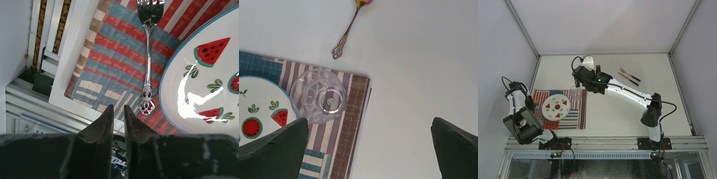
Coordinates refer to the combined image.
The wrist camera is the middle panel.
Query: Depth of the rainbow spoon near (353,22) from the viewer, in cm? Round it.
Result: 42 centimeters
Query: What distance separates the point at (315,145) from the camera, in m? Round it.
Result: 0.39 meters
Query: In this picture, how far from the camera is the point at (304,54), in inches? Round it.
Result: 17 inches
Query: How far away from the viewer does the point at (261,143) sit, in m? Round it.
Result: 0.10 meters
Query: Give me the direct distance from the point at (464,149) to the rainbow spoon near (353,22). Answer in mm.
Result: 374 millimeters
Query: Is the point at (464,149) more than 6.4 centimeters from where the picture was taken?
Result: yes
